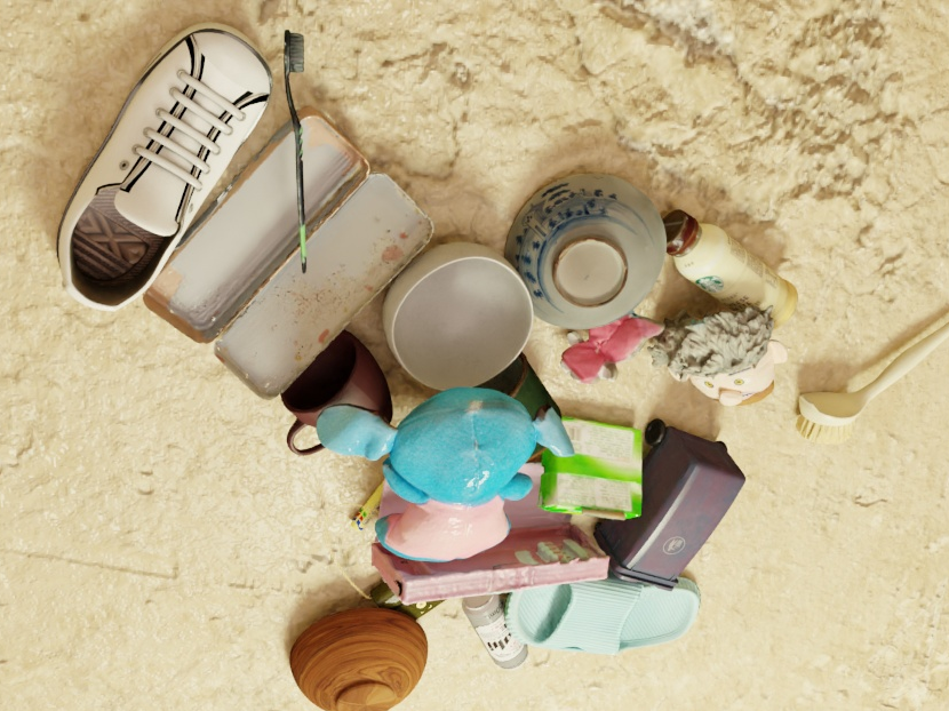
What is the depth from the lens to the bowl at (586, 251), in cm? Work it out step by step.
Edge pixels: (503, 251), (666, 251)
True size parallel to the image plane ≈ 14.6 cm
Size in the image = 666 − 503 = 163 px
Focal length ≈ 1050 px
Depth = focal length × true size / size in the image = 1050 × 14.6 / 163 = 94.0 cm
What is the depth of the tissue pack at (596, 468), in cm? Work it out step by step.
Edge pixels: (541, 464), (642, 464)
True size parallel to the image plane ≈ 10.3 cm
Size in the image = 642 − 541 = 101 px
Depth = focal length × true size / size in the image = 1050 × 10.3 / 101 = 107.1 cm
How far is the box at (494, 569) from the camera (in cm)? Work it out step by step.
Edge pixels: (404, 602), (570, 515)
True size parallel to the image plane ≈ 18.6 cm
Size in the image = √((570 − 404)² + (602 − 515)²) = 187 px
Depth = focal length × true size / size in the image = 1050 × 18.6 / 187 = 104.4 cm
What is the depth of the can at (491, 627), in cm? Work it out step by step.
Edge pixels: (478, 596), (515, 667)
True size parallel to the image plane ≈ 8.9 cm
Size in the image = √((515 − 478)² + (667 − 596)²) = 80 px
Depth = focal length × true size / size in the image = 1050 × 8.9 / 80 = 116.8 cm
